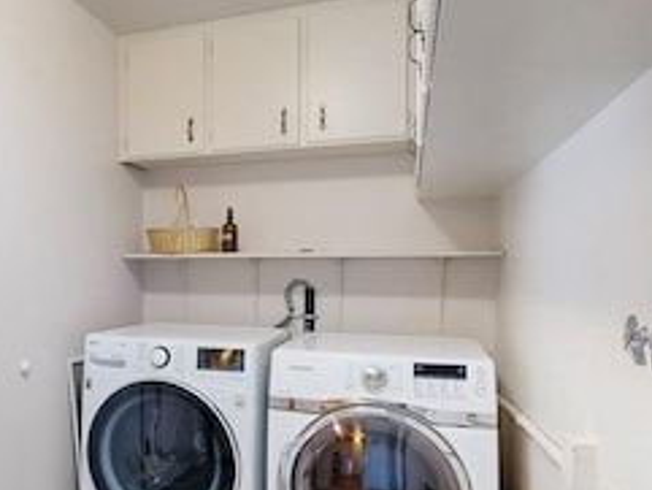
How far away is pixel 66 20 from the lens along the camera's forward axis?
2447 millimetres

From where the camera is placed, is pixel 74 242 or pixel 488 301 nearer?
pixel 74 242

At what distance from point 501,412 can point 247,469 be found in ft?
3.59

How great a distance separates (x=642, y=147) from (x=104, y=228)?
205 cm

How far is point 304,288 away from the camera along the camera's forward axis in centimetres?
313

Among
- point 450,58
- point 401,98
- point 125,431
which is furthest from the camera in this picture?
point 401,98

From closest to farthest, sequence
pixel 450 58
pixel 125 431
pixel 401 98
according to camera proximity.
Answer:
pixel 450 58 < pixel 125 431 < pixel 401 98

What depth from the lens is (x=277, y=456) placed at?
2.15 metres

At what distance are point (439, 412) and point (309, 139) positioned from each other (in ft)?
4.14

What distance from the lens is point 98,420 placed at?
225 centimetres

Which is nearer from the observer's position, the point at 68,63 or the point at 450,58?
the point at 450,58

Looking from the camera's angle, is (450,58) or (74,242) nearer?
(450,58)

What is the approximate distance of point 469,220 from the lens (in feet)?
10.3

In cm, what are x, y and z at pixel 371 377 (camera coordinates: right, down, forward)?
(11, 41, 214)

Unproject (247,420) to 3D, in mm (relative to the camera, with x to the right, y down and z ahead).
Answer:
(-278, 598, 2215)

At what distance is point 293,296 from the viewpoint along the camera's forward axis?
3.14 metres

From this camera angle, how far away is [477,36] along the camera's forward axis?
0.97m

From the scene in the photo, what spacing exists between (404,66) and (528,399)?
1.32 m

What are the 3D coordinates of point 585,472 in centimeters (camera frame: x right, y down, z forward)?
(48, 46, 153)

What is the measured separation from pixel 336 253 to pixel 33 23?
1.59 m

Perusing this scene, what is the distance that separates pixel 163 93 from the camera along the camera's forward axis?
2905 millimetres

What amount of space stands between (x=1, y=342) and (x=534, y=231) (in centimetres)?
171

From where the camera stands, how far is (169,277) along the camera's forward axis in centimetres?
321
